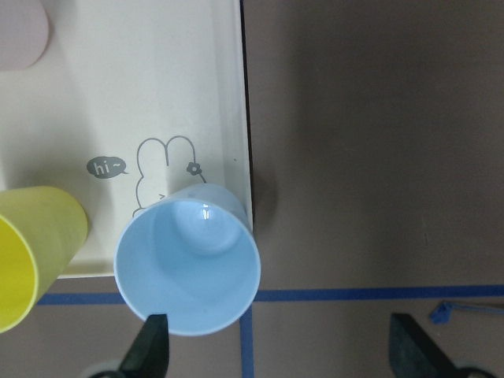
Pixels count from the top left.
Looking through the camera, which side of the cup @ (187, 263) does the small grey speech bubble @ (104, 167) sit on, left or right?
left
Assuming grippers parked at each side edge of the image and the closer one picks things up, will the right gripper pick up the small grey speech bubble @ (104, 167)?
no
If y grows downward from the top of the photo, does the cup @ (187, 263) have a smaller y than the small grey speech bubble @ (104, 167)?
no
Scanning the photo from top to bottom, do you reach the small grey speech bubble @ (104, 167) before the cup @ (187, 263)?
yes
